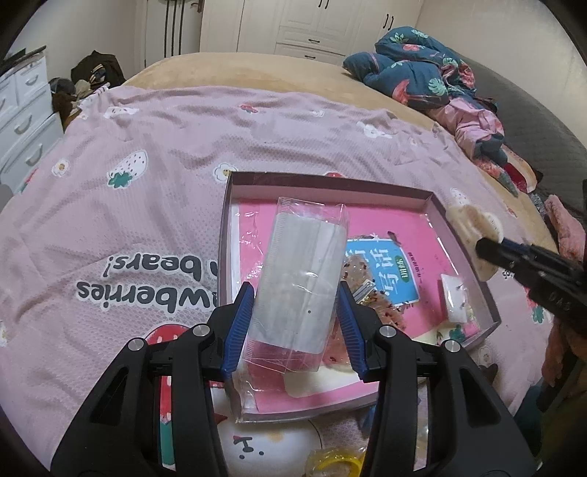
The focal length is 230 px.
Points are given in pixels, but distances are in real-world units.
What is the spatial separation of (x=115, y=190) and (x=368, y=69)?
1.309 meters

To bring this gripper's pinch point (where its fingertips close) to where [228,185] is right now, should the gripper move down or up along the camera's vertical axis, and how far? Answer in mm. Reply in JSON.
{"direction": "up", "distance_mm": 83}

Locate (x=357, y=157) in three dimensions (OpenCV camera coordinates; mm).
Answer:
(109, -130, 356)

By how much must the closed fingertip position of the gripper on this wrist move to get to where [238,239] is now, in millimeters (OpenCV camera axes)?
(-54, -29, 91)

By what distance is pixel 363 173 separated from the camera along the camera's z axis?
337 millimetres

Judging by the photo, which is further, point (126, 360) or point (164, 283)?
point (164, 283)

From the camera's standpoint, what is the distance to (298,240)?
0.369 feet

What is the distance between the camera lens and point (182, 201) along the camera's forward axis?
223 mm

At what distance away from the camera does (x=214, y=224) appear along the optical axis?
0.219 meters

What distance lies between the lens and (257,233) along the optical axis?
0.759 feet

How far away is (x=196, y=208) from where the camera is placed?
22.4cm

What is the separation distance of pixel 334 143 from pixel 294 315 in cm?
33.2

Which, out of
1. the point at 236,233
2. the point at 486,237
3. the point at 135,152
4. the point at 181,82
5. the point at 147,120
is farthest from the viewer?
the point at 181,82

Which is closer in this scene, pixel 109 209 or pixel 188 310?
pixel 188 310

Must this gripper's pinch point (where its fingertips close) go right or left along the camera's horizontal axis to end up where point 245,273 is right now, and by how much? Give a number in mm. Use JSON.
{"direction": "left", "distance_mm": 42}

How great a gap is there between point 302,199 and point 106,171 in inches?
10.89

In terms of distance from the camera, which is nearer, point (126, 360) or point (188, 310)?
point (126, 360)

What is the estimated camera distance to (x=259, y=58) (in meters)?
0.972

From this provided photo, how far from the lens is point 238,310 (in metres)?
0.092

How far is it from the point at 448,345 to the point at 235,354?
0.080 meters

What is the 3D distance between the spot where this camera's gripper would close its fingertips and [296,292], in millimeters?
25

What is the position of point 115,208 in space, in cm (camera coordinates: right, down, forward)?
(-20.0, -2.9, 19.7)

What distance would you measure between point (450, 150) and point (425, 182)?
0.345 metres

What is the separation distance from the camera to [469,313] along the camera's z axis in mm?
215

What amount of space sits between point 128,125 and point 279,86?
0.481 meters

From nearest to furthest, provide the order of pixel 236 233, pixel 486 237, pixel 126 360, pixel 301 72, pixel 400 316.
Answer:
pixel 126 360, pixel 486 237, pixel 400 316, pixel 236 233, pixel 301 72

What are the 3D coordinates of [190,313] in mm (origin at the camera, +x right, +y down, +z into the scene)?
(-84, 65, 163)
